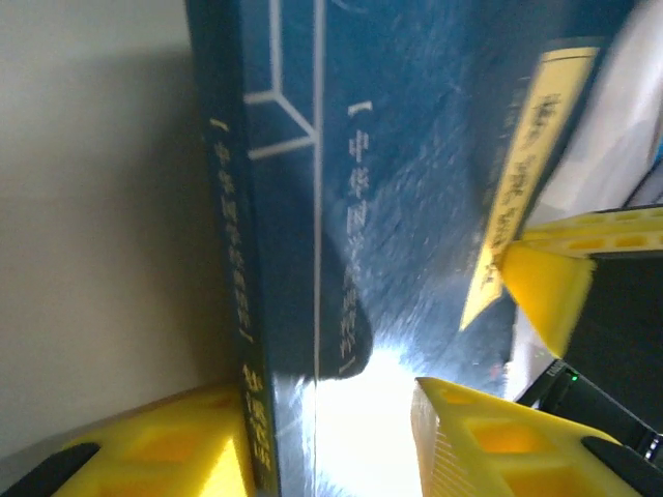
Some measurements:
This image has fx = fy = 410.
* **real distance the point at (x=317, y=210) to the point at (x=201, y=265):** 2.6 centimeters
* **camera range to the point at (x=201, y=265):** 7.5 centimeters
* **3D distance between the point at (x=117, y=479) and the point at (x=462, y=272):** 9.5 centimeters
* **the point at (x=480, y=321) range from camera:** 14.8 centimeters
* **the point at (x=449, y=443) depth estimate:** 6.6 centimeters
